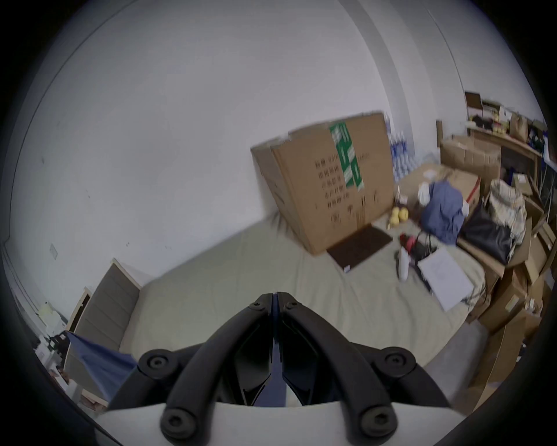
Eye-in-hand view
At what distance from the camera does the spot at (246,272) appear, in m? 0.810 m
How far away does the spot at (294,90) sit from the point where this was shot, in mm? 933 mm
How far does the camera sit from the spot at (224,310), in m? 0.647 m
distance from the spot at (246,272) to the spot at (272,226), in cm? 39.1 cm
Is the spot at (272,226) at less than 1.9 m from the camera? yes
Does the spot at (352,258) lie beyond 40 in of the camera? no
